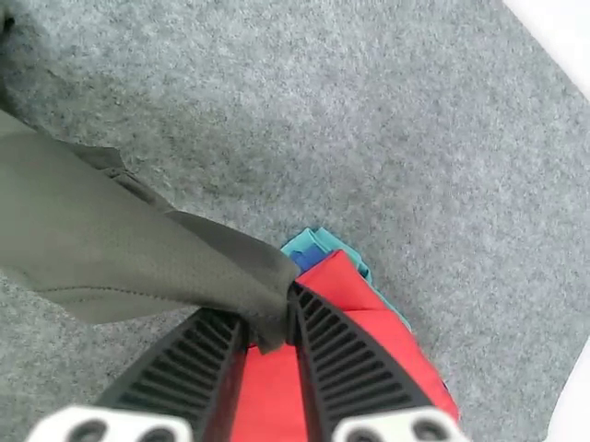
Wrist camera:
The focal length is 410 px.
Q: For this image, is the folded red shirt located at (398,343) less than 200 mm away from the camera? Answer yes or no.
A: no
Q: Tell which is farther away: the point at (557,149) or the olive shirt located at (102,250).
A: point at (557,149)
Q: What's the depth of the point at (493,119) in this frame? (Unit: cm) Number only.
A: 36.3
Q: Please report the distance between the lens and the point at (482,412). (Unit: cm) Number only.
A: 39.5
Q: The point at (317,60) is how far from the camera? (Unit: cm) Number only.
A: 29.7
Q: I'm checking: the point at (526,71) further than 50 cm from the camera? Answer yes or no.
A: no
